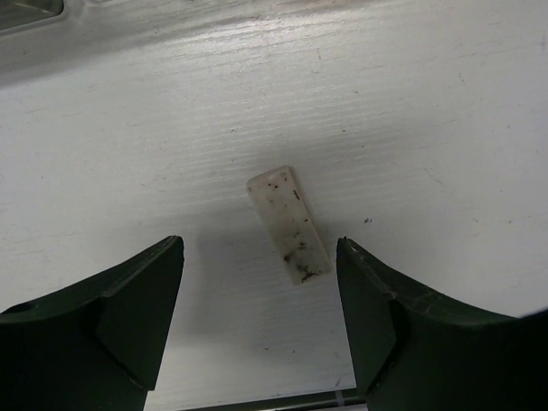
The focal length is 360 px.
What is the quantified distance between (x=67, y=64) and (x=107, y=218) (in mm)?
70

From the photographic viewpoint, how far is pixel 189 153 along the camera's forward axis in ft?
0.525

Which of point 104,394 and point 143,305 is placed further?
point 143,305

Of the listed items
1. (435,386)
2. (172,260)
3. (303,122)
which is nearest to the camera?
(435,386)

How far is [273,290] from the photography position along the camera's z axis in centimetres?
18.2

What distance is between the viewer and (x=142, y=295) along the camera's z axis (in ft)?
0.345

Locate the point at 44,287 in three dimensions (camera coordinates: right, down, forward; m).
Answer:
(-0.121, 0.043, 0.184)

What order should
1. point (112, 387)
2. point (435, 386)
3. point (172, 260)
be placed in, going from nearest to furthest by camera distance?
1. point (435, 386)
2. point (112, 387)
3. point (172, 260)

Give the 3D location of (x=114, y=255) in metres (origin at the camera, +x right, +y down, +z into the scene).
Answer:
(-0.080, 0.025, 0.177)

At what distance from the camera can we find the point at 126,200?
0.550 feet

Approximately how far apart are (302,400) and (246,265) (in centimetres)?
9.3

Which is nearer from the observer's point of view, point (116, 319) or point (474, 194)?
point (116, 319)

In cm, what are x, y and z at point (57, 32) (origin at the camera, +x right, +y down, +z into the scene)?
(-9.0, -7.2, 14.5)

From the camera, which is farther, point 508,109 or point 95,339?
point 508,109

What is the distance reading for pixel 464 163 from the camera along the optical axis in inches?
6.28

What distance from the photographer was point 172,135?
0.158 metres

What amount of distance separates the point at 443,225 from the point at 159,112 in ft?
0.463

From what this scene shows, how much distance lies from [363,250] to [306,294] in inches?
2.64

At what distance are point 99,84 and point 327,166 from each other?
4.17 inches

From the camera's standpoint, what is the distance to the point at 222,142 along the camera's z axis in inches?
6.23

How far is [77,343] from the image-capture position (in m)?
0.071

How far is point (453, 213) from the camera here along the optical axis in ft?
0.549
